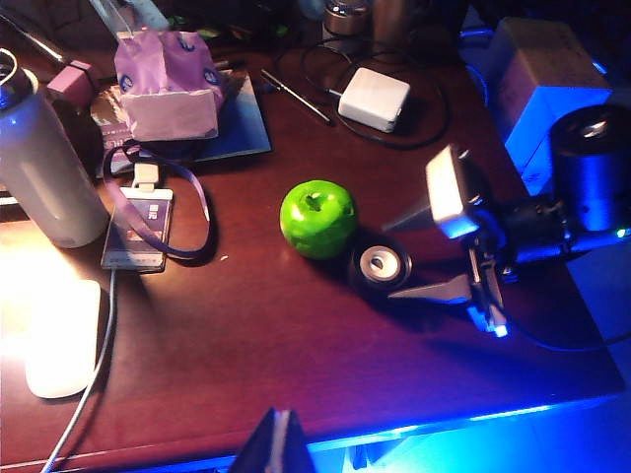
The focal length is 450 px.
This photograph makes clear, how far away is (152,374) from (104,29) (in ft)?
1.800

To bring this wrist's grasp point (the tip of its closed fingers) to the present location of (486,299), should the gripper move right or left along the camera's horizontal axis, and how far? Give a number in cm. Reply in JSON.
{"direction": "right", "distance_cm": 14.3}

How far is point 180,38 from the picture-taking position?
1.817 ft

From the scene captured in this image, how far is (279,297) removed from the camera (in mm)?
462

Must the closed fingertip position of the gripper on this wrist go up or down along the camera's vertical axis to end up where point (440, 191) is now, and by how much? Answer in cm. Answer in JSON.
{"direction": "up", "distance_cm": 7.3}

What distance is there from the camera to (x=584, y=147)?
0.322 metres

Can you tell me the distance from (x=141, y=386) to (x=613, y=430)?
4.166 ft

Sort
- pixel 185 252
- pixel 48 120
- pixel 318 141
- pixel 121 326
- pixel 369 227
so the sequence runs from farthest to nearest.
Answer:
1. pixel 318 141
2. pixel 369 227
3. pixel 185 252
4. pixel 121 326
5. pixel 48 120

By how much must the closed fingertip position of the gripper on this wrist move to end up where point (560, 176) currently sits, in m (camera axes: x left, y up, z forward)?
(-0.191, 0.085, 0.252)

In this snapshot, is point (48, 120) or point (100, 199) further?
point (100, 199)

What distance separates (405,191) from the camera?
55.1cm

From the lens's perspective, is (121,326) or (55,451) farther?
(121,326)

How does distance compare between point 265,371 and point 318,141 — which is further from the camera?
point 318,141

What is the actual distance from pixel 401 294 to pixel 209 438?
0.692 feet

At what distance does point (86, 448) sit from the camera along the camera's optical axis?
1.223 ft

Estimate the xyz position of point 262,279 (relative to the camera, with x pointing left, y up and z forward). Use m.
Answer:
(0.065, -0.044, 0.472)

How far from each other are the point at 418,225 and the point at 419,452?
2.864 feet

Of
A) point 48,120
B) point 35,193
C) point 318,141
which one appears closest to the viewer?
point 48,120

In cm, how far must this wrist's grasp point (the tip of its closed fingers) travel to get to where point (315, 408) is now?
33.1

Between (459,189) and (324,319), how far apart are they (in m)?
0.197

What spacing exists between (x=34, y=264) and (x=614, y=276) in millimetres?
1609

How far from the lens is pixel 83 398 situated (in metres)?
0.389

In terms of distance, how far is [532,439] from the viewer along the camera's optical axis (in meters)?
1.154

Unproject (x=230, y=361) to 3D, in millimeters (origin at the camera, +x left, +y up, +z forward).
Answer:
(88, -116, 422)

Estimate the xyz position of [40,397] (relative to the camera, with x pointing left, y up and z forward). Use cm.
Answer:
(24.7, -14.0, 39.1)

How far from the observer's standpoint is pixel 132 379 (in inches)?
16.01

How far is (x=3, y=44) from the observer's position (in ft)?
2.101
